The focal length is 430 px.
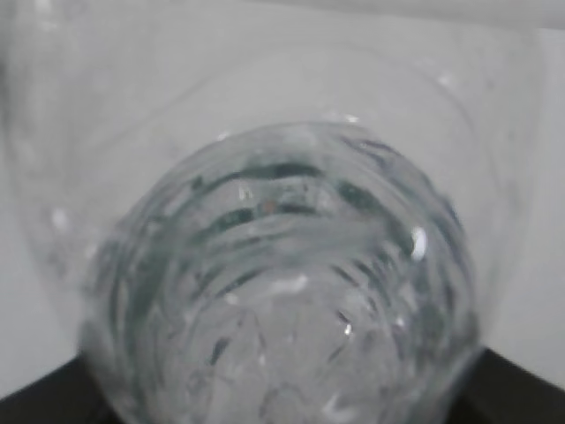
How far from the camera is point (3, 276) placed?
0.23m

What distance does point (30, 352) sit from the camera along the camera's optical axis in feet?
0.67

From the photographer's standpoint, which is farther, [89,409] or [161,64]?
[161,64]

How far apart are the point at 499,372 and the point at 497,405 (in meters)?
0.01

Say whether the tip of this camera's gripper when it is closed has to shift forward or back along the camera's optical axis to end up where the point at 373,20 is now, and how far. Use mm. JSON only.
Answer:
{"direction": "forward", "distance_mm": 237}

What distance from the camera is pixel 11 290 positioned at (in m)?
0.23

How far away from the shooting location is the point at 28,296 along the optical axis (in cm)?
22.3

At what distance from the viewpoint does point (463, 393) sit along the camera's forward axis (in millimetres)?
67

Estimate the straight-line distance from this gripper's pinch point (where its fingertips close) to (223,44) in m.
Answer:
0.25

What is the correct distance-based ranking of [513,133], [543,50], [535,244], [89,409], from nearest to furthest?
[89,409], [535,244], [513,133], [543,50]

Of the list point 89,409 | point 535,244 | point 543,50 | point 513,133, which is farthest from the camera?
point 543,50

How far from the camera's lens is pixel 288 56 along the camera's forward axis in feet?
1.05

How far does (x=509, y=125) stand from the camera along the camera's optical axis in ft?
0.94

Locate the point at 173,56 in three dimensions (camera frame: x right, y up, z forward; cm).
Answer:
(-8.0, 10.1, 31.6)

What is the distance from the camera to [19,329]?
212 millimetres

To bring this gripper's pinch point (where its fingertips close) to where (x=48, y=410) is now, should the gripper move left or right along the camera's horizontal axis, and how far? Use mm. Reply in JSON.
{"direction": "left", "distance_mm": 32}

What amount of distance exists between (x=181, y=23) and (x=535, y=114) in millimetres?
266

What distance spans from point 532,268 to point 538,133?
108 mm

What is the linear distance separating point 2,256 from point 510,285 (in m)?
0.27

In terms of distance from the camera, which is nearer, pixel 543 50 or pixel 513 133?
pixel 513 133

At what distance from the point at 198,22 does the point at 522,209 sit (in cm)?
26.5

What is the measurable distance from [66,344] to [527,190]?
0.26 m

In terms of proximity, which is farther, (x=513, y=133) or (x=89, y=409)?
(x=513, y=133)

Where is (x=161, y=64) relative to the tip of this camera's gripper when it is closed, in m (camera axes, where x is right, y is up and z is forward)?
(-0.087, 0.120, 0.189)

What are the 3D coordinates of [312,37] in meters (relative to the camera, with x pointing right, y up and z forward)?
(0.022, 0.121, 0.332)

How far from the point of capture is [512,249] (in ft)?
0.74

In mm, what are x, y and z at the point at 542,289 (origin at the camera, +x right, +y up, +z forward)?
(124, -45, 210)
